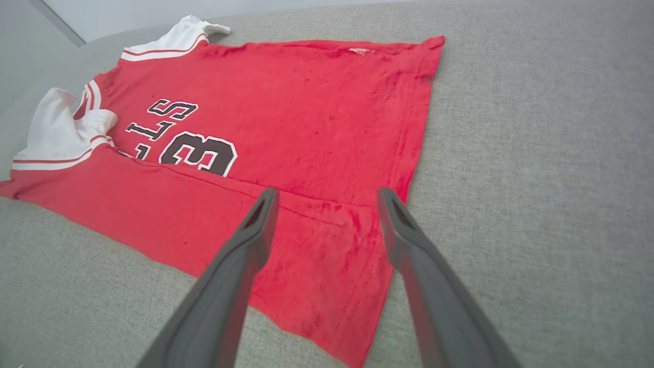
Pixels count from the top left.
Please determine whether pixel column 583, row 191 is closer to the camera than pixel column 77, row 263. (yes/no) yes
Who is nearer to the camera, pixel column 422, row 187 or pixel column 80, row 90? pixel column 422, row 187
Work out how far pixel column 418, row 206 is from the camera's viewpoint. about 16.2 centimeters
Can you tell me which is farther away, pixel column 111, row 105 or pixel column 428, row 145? pixel column 111, row 105
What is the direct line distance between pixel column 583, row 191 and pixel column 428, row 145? about 9.6 centimeters
